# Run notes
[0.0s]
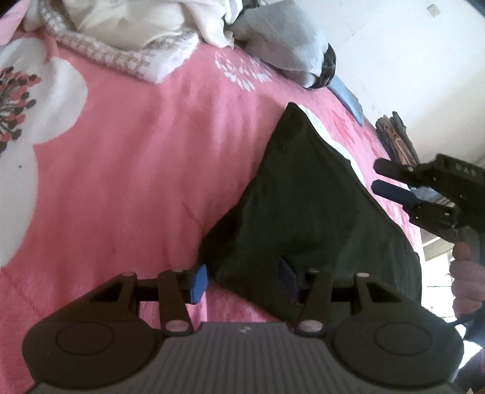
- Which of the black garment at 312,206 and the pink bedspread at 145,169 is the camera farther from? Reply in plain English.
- I'd go with the black garment.
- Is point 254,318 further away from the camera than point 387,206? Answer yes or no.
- no
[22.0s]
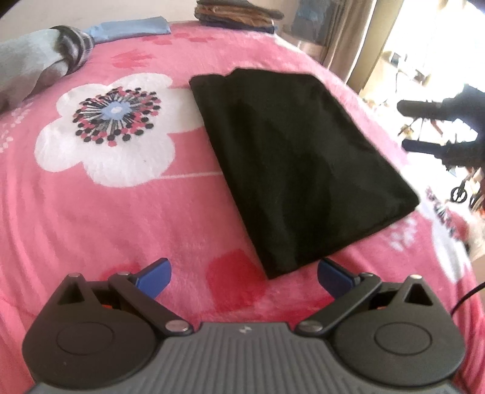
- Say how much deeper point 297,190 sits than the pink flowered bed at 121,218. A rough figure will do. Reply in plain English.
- By about 3 centimetres.
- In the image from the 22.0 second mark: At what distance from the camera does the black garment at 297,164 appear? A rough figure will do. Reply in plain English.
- It's roughly 22 centimetres from the lens.
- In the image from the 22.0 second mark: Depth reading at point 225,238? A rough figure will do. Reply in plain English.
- I'd say 18 centimetres.
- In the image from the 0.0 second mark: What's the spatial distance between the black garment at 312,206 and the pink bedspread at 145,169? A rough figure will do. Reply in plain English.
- Estimated: 17 centimetres.
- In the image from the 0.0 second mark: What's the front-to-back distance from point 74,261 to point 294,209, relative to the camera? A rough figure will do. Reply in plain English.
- 12 centimetres more distance.
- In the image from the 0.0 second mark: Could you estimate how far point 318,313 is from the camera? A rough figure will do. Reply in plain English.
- 7 centimetres from the camera.
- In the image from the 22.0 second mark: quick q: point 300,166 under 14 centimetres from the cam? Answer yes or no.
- no
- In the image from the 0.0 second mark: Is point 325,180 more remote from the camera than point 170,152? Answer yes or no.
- yes
